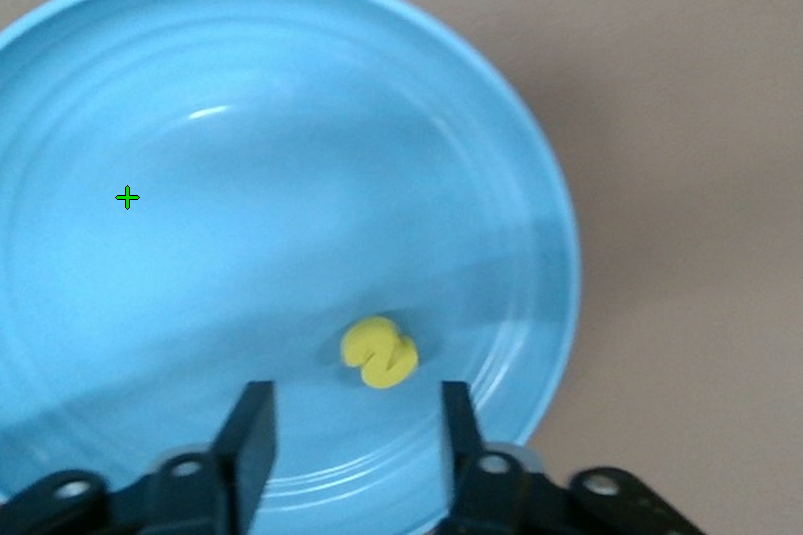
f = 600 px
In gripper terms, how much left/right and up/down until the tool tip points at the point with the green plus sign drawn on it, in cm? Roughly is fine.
7 centimeters left, 6 centimeters up.
